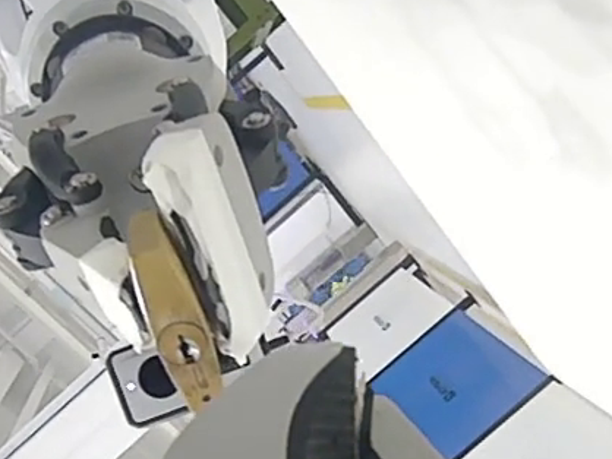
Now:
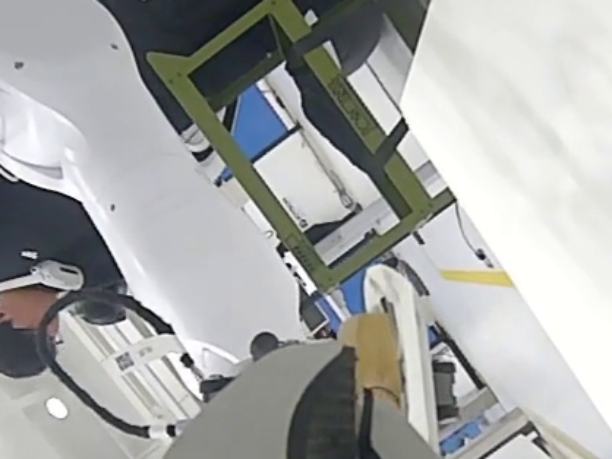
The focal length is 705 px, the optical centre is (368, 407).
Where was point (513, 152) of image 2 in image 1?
out of view
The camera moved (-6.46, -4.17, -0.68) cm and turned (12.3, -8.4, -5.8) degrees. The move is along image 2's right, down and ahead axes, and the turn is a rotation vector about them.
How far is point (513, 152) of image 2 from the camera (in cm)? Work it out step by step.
In image 1: out of view, so can't triangulate
Depth by eye ~ 46.2 cm
